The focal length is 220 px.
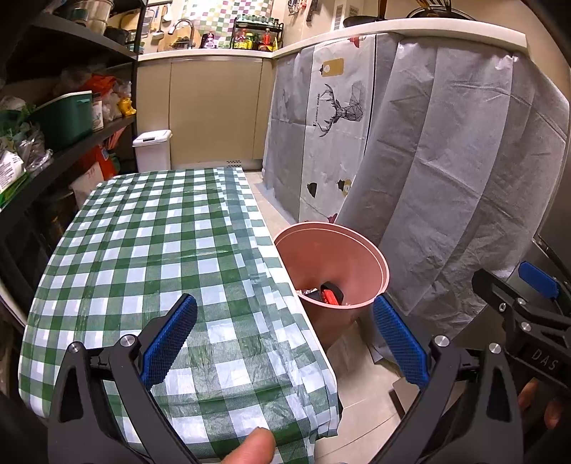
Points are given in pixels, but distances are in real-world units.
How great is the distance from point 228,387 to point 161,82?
138.2cm

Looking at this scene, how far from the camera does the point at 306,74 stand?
0.687 metres

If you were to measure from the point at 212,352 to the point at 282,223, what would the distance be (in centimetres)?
81.8

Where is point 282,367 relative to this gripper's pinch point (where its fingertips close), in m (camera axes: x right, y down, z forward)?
(-0.004, 0.113, 0.078)

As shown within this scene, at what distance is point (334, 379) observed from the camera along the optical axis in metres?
0.196

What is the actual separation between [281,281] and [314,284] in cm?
30.5

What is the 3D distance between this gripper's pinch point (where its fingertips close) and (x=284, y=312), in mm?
155

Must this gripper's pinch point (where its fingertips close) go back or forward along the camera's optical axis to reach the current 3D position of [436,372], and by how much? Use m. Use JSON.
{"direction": "back", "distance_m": 0.083}

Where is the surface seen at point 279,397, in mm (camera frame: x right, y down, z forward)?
(-7, 169, 179)

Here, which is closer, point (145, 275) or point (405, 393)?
point (145, 275)

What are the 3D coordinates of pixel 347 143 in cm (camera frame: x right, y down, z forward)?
(17.8, -26.0, 58.9)

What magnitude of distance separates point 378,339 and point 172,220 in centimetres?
58.1

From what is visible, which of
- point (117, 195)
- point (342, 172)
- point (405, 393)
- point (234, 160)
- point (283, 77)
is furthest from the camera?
point (234, 160)

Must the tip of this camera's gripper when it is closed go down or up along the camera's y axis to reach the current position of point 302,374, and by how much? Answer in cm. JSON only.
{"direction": "down", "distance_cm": 11.9}

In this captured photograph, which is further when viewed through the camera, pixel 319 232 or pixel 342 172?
pixel 342 172

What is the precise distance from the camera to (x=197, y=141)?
3.934 ft

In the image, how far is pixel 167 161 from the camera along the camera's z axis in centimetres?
103.2

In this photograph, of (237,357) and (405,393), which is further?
(405,393)

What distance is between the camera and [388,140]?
1.374 ft

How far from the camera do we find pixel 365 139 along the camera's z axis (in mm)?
524

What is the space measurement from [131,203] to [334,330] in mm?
537

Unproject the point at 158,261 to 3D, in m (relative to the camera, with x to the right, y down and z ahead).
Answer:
(-0.206, 0.046, 0.310)

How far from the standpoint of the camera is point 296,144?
2.798ft

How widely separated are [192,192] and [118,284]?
309 mm

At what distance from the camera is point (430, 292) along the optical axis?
0.363 m

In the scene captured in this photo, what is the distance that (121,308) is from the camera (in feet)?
0.736

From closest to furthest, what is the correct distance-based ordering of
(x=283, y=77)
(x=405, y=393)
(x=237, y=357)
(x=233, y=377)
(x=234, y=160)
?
(x=233, y=377) → (x=237, y=357) → (x=405, y=393) → (x=283, y=77) → (x=234, y=160)
